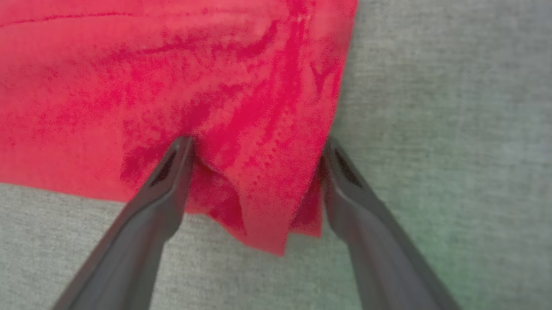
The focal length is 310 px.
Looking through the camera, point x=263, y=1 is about 9.2 cm away.
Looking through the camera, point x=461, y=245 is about 9.5 cm away.
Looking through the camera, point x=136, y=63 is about 10.3 cm away.
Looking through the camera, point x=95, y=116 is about 10.8 cm away.
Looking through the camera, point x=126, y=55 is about 10.2 cm away.
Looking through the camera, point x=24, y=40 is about 10.3 cm away.
